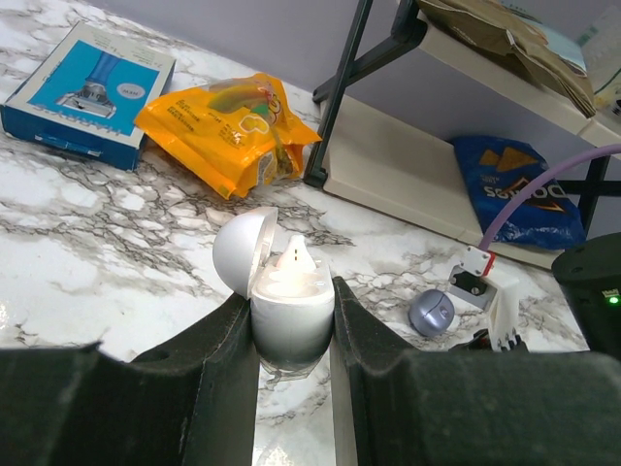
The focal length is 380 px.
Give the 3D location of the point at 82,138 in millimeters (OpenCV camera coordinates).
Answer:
(-219, -94, 357)

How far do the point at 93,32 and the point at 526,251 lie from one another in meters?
0.681

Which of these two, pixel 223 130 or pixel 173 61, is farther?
pixel 173 61

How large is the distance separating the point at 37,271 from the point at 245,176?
0.194 meters

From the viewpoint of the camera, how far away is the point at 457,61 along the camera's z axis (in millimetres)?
372

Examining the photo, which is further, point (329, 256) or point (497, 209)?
point (497, 209)

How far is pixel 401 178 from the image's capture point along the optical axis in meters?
0.575

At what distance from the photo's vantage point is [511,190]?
0.644 m

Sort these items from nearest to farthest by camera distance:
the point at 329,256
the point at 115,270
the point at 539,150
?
the point at 115,270
the point at 329,256
the point at 539,150

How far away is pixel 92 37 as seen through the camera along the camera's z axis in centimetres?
44.4

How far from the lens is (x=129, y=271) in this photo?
1.072 ft

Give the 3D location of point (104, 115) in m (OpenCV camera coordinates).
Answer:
(-0.211, -0.124, 0.381)

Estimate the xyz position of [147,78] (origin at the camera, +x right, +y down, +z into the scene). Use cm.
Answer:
(-19.4, -18.8, 44.4)

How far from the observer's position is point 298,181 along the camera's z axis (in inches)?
19.77

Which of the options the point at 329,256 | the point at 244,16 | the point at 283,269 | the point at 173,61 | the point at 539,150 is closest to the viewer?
the point at 283,269

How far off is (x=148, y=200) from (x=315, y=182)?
210 mm

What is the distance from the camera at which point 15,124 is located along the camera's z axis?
1.129 feet

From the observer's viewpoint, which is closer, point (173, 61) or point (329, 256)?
point (329, 256)

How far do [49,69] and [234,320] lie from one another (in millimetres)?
422

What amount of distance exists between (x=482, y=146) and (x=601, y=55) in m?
0.251

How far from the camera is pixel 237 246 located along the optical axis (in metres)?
0.122

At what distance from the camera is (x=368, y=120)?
0.643 meters

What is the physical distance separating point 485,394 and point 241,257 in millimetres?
95
